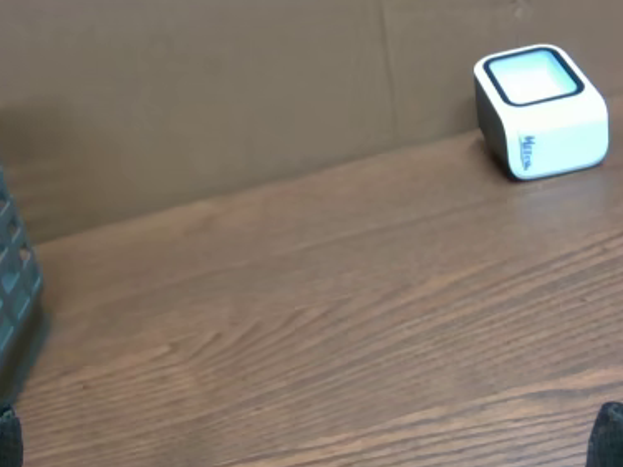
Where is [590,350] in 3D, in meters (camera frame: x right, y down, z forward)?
(0.162, 0.068, 0.315)

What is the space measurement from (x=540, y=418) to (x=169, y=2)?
1.627 feet

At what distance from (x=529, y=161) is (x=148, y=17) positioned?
1.307 ft

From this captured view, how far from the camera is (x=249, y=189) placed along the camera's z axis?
631 mm

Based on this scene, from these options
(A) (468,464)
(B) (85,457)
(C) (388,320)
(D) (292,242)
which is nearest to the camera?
(A) (468,464)

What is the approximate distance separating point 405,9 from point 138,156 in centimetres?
33.4

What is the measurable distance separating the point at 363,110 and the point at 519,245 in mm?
268

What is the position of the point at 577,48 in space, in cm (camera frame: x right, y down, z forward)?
(29.8, -20.7, 61.2)

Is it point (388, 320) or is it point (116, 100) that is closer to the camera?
point (388, 320)

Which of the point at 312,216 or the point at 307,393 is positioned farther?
the point at 312,216

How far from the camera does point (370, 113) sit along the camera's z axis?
618 mm

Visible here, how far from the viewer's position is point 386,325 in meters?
0.371

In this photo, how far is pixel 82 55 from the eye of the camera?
554mm

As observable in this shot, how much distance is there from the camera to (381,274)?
425 millimetres

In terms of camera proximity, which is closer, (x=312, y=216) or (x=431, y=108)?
(x=312, y=216)

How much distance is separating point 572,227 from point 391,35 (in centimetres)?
28.7

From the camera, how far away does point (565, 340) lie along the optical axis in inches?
12.81

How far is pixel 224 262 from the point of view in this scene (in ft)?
1.621

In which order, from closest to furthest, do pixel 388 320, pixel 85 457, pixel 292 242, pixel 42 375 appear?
pixel 85 457 < pixel 388 320 < pixel 42 375 < pixel 292 242

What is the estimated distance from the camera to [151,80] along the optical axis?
1.884 ft

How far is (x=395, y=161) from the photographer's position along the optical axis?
0.610m

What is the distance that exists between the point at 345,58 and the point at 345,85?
1.12 inches

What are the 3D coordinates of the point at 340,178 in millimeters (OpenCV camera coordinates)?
(32, -62, 602)
